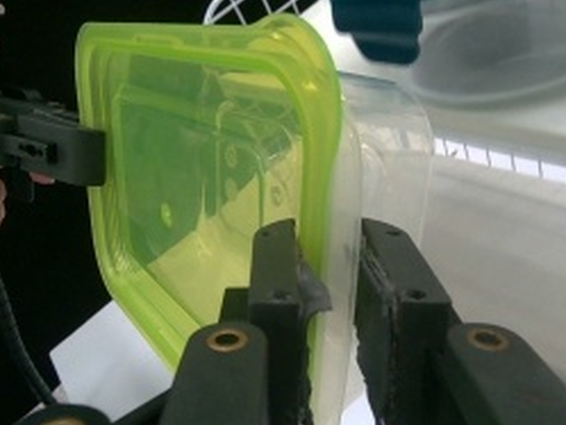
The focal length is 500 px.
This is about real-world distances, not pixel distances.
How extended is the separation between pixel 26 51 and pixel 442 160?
0.965 m

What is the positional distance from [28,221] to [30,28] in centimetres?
42.3

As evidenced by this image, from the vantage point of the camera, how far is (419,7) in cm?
18.1

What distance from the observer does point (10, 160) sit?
211mm

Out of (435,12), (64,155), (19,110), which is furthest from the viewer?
(19,110)

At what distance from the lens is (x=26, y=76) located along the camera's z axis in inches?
43.28

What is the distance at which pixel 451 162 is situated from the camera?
49.1cm

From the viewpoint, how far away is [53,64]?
3.673ft

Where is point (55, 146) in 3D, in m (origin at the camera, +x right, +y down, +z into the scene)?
(-0.093, -0.027, 0.203)

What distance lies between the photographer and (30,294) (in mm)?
1209

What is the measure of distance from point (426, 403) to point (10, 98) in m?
0.264

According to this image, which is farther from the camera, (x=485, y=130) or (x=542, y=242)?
(x=542, y=242)

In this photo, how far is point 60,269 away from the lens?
4.013ft

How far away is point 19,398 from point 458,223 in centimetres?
134.3

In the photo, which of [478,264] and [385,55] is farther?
[478,264]

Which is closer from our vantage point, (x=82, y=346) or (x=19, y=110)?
(x=19, y=110)

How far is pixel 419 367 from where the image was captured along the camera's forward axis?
0.072 metres

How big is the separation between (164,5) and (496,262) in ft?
3.591

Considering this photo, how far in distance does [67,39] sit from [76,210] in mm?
387

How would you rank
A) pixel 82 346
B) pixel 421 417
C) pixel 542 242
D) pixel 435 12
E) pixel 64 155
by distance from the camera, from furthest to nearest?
pixel 82 346, pixel 542 242, pixel 64 155, pixel 435 12, pixel 421 417

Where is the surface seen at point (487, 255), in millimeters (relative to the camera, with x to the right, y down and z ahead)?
(163, 35, 392)

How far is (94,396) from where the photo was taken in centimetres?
48.7

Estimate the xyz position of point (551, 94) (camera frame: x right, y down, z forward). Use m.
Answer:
(0.110, -0.048, 0.204)
